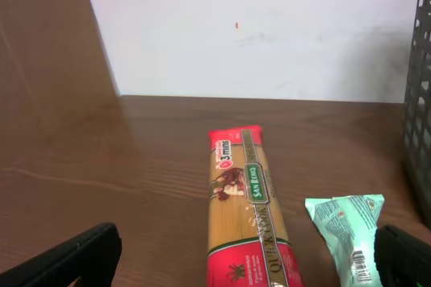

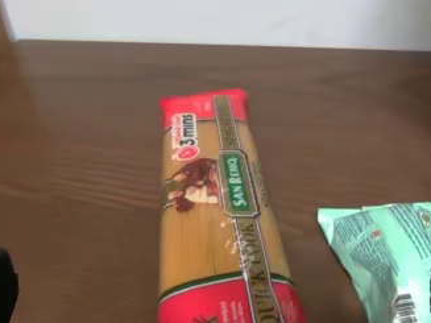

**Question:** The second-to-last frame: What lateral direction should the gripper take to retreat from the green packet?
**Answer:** Left.

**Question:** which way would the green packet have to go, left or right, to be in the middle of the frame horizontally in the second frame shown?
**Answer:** Left.

